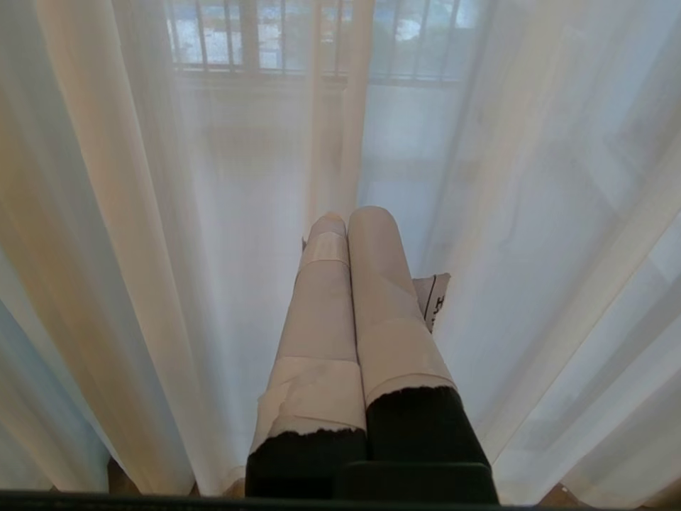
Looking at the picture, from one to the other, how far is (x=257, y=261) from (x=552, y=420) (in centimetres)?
52.1

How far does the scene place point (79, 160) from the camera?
402 millimetres

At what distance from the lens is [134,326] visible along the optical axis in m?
0.573

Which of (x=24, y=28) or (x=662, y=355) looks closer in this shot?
(x=24, y=28)

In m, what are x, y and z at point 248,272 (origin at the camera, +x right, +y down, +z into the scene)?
(-0.117, 0.022, 0.571)

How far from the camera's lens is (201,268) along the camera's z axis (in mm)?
551

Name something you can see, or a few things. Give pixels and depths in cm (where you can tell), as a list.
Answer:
- railing (279, 42)
- sheer (102, 213): 44.3 cm

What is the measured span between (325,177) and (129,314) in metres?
0.302

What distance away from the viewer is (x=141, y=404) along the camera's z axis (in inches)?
27.01

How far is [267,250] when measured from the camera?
0.547 m

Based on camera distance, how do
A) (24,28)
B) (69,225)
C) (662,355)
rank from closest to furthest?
1. (24,28)
2. (69,225)
3. (662,355)

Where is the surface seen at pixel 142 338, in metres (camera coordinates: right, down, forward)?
(-0.264, 0.110, 0.591)

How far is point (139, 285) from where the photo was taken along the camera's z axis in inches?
20.57

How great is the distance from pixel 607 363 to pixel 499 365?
136mm

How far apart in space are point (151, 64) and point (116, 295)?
27.7 cm

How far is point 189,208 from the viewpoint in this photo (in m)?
0.491

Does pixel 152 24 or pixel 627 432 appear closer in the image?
pixel 152 24

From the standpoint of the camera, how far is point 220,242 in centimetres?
53.3
